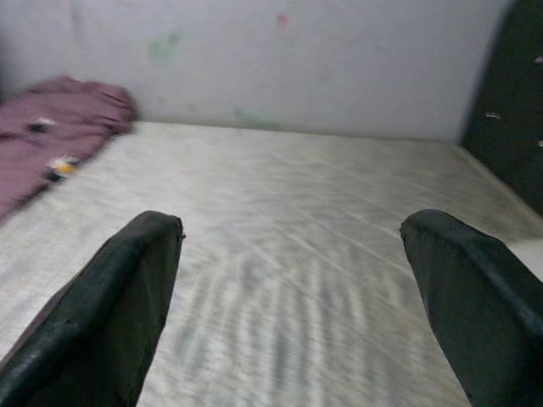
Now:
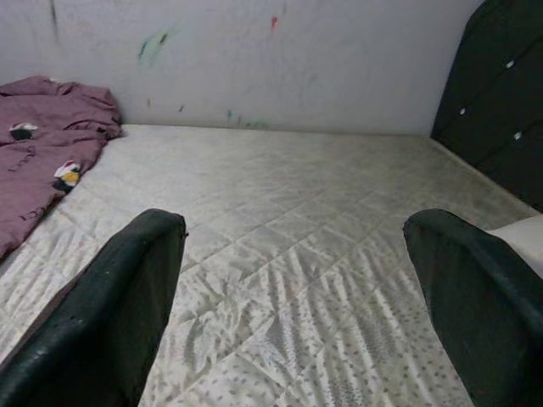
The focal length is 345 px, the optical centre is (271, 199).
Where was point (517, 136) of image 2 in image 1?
[540, 144]
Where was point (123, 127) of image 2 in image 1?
[132, 124]
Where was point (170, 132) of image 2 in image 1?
[178, 130]
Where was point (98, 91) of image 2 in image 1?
[113, 89]
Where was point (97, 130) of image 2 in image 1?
[105, 125]
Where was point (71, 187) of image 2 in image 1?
[63, 178]
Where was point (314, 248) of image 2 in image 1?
[270, 254]
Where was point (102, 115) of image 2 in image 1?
[112, 112]
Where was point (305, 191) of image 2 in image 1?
[287, 194]
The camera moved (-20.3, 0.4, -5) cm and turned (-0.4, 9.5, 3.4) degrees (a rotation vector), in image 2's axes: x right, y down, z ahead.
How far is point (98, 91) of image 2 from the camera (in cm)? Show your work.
Match in image 1: (113, 89)
Lens distortion: small
Without the rotation = (113, 89) rotated by (0.4, -9.5, -3.4) degrees = (30, 88)
Disparity in x = 30 - 98 = -68 px
Pixels from centre = 30 - 271 = -241 px
Depth = (focal length × move right - pixels from centre × move ahead) / disparity = (345 × (-20.3) - (-241) × (-5)) / (-68) = (-7003.5 - 1205) / (-68) = -8208.5 / (-68) = 120.7 cm
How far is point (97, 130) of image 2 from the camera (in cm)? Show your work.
Match in image 1: (105, 125)
Lens distortion: small
Without the rotation = (105, 125) rotated by (0.4, -9.5, -3.4) degrees = (23, 127)
Disparity in x = 23 - 97 = -74 px
Pixels from centre = 23 - 271 = -248 px
Depth = (focal length × move right - pixels from centre × move ahead) / disparity = (345 × (-20.3) - (-248) × (-5)) / (-74) = (-7003.5 - 1240) / (-74) = -8243.5 / (-74) = 111.4 cm
